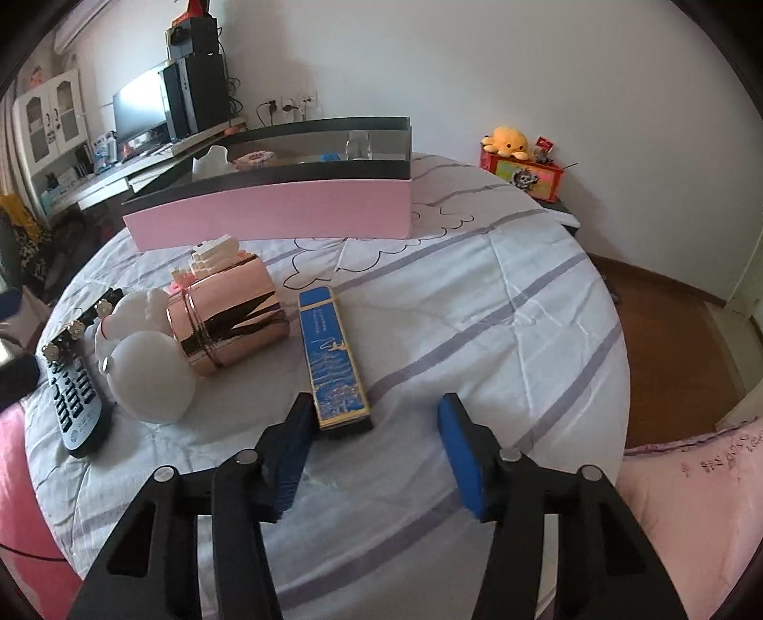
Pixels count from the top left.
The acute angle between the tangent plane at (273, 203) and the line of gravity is 2°.
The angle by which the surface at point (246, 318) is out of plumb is 30°.
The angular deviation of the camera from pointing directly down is 45°.
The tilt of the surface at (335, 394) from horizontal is 2°.
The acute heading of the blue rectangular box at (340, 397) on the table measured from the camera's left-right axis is 72°.
